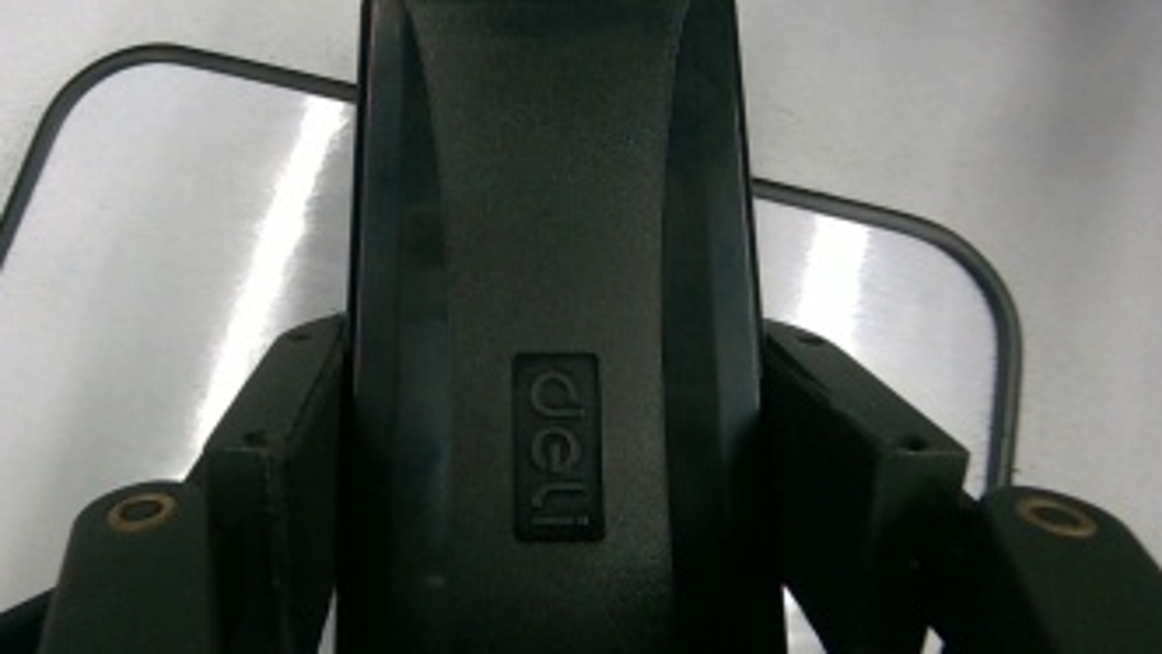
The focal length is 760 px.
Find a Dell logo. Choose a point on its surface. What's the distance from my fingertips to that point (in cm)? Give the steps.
Where the fingertips would meet: pixel (544, 376), depth: about 11.4 cm
Dell logo: pixel (558, 452), depth: about 7.9 cm
Forward = object depth - fingertip depth = 7.9 - 11.4 = -3.5 cm
Right of the fingertips: about -0.1 cm
Down from the fingertips: about 0.6 cm
Distance = sqrt(forward^2 + right^2 + down^2) = sqrt((-3.5)^2 + (-0.1)^2 + 0.6^2) = 3.6 cm
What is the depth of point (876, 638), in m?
0.068
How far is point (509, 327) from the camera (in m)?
0.082
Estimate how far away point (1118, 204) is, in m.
0.126
